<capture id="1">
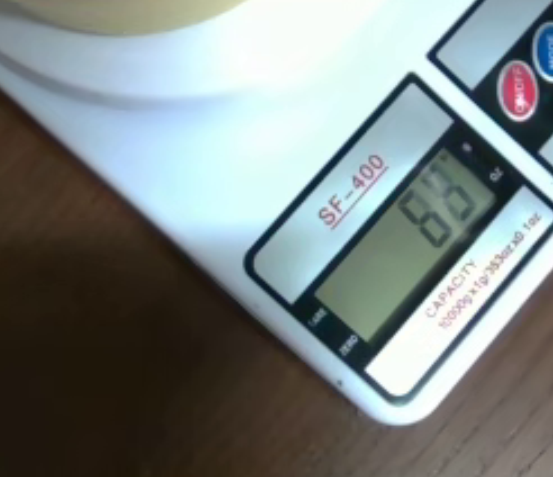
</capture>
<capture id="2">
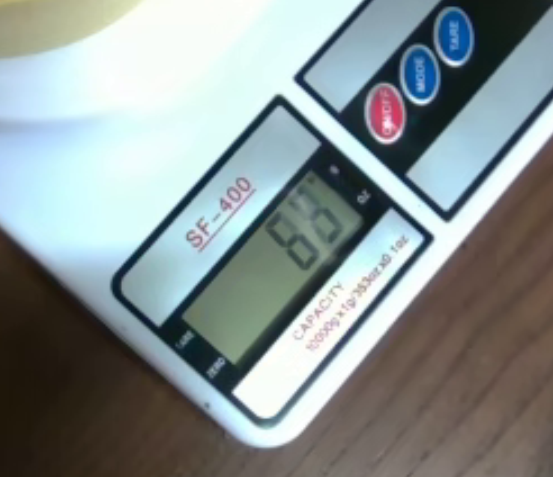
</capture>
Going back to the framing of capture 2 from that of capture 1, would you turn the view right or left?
right
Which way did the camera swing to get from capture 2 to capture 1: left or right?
left
